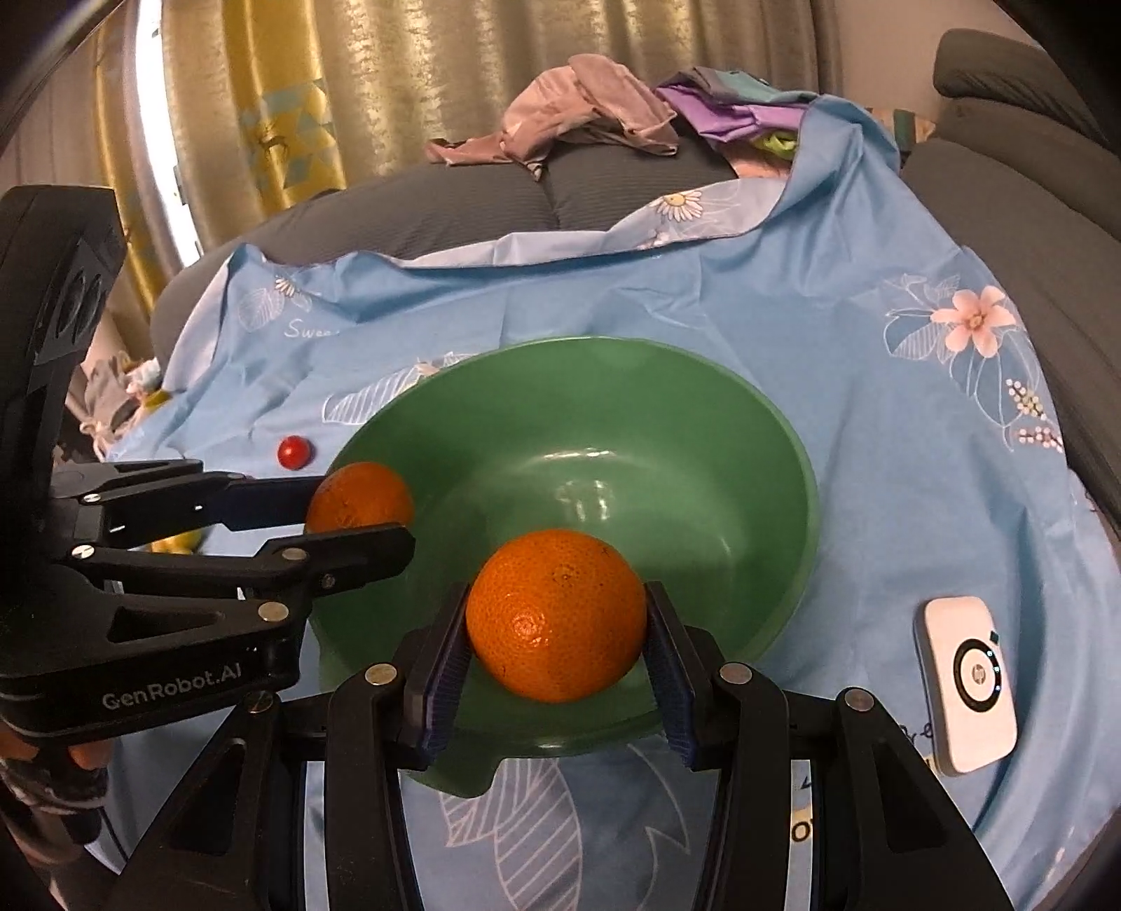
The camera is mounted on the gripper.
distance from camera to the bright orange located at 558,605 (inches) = 3.6
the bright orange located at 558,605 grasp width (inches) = 1.7
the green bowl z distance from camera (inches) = 9.6
